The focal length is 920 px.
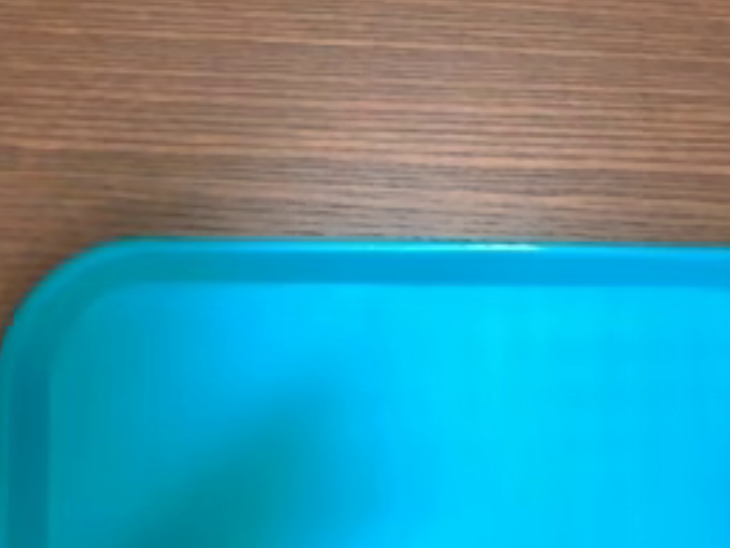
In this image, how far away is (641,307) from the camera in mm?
339

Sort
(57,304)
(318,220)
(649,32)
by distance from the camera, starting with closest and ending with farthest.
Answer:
1. (57,304)
2. (318,220)
3. (649,32)

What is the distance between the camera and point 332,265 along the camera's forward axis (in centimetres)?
31.8

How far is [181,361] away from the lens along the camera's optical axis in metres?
0.313

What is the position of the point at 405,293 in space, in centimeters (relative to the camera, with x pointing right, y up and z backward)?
(1.5, -0.7, -32.7)

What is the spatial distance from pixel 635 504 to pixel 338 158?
0.166m

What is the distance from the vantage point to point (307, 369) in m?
0.319

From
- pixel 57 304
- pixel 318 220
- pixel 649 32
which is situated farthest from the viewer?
pixel 649 32

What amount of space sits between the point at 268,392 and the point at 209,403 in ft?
0.067

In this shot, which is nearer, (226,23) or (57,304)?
(57,304)

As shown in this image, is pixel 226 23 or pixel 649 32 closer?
pixel 226 23

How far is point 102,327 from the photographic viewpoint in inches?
12.20

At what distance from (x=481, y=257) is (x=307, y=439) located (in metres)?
0.088

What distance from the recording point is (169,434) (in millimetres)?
310

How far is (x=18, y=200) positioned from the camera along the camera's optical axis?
312mm

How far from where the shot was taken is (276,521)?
12.29 inches

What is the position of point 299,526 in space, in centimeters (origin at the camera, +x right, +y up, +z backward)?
(-2.3, -8.7, -31.3)

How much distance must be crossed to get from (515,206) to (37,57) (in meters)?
0.177

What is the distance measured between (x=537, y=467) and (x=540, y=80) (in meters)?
0.144

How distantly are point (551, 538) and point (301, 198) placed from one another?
0.151 m

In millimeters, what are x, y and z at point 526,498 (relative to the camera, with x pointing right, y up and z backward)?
(58, -81, -325)

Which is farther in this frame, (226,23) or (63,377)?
(226,23)

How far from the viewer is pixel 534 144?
0.341 metres
